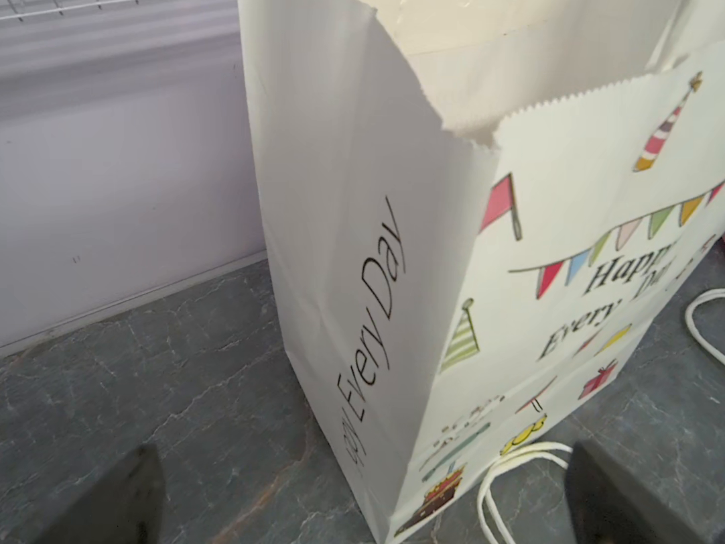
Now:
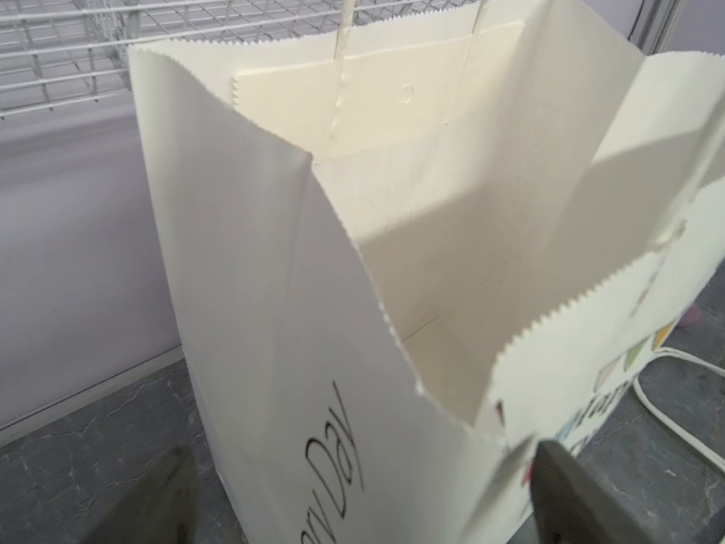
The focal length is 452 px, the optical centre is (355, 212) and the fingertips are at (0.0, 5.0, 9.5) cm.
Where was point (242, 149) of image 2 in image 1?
[321, 12]
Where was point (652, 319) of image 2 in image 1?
[678, 182]
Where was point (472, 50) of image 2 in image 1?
out of view
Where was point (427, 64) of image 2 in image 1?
out of view
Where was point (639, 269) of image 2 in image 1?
[640, 91]
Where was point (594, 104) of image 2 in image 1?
[652, 10]
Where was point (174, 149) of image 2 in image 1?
[270, 27]
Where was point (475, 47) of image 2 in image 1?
out of view
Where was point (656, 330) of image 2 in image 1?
[684, 200]
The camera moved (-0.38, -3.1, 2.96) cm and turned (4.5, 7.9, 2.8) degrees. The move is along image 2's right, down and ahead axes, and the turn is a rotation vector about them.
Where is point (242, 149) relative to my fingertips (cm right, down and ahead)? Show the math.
Same point in image 1: (321, 12)
Lens distortion: small, but non-square pixels can throw off triangulation
Depth by eye ≈ 10.8 cm
Right of the camera = (x - centre x) · depth / focal length = (242 - 355) · 10.8 / 452 = -2.7 cm
Down from the camera = (y - centre y) · depth / focal length = (149 - 212) · 10.8 / 452 = -1.5 cm
From the fingertips = (right, down, depth) - fingertips = (-2.7, -1.5, 10.8) - (0.0, 5.0, 9.5) = (-2.7, -6.5, 1.3) cm
Is that point where the fingertips would close? no
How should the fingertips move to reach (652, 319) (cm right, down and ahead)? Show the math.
Same point in image 1: (678, 182)
Lens distortion: small
With the camera's turn undone = (678, 182) rotated by (-4.5, -7.9, -2.8) degrees = (590, 206)
Parallax in y = 206 - 319 = -113 px
Pixels from centre = 206 - 212 = -6 px
Depth = (focal length · move down - pixels from centre · move ahead) / parallax = (452 · (-3.1) - (-6) · 2.96) / (-113) = (-1401.2 - (-17.76)) / (-113) = -1383.44 / (-113) = 12.2 cm
Right of the camera ≈ 8.0 cm
Down from the camera ≈ 2.7 cm
From the fingertips = (right, down, depth) - fingertips = (8.0, 2.7, 12.2) - (0.0, 5.0, 9.5) = (8.0, -2.3, 2.7) cm
Is that point where the fingertips would close? no
